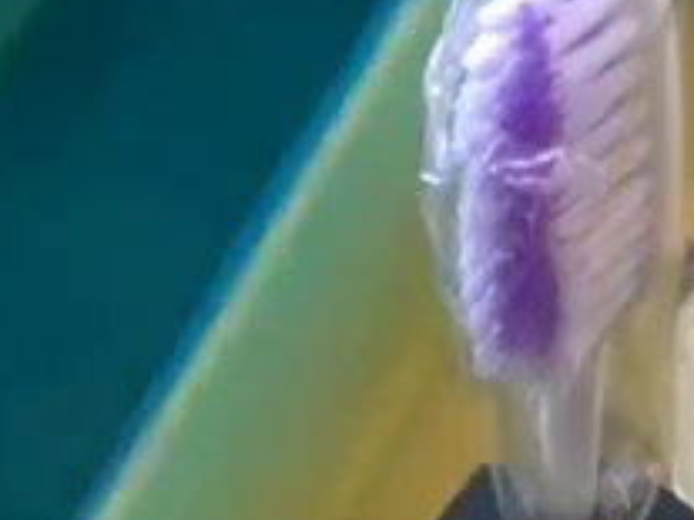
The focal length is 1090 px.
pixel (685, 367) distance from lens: 7.0 inches
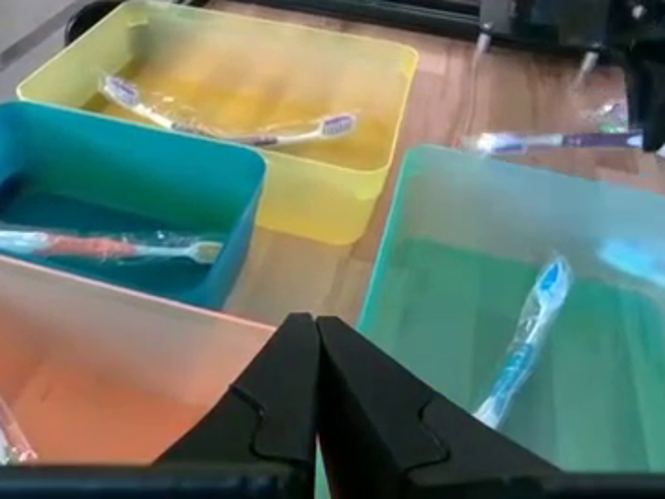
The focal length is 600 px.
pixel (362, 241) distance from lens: 16.5 inches
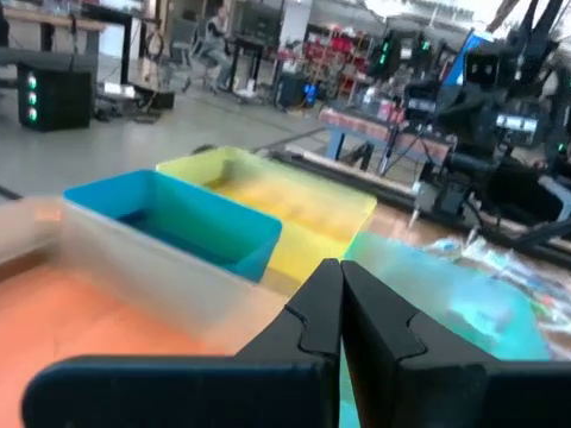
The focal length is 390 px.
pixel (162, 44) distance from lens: 187.0 inches
